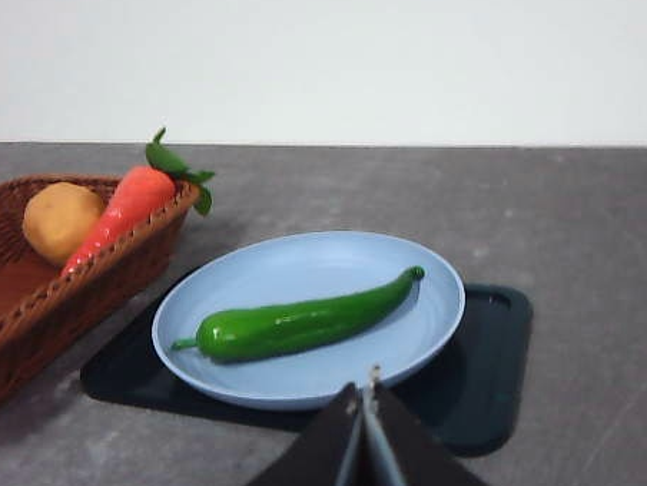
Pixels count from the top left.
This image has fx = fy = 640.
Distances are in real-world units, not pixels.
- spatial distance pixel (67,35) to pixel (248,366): 64 centimetres
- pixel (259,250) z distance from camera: 49 centimetres
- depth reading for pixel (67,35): 86 centimetres
